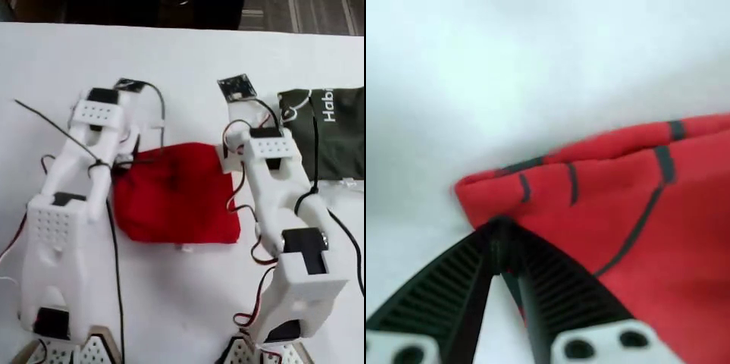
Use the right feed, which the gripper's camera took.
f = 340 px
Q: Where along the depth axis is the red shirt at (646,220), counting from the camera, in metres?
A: Maybe 0.15 m.
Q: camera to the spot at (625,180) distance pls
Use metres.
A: The depth is 0.14 m.
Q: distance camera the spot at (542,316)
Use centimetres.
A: The depth is 9 cm.
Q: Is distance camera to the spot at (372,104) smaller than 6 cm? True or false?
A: false
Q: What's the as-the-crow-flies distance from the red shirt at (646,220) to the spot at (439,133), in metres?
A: I'd say 0.09 m.
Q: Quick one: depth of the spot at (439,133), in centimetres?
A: I'd estimate 11 cm.
